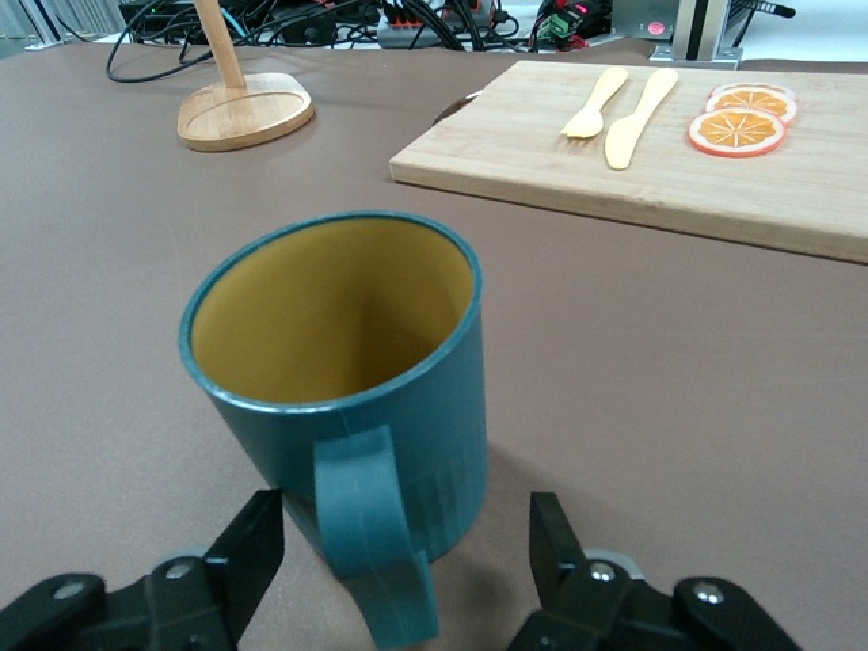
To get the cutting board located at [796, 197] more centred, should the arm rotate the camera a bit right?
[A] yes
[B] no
A
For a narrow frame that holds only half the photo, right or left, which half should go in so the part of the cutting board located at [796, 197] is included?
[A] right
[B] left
A
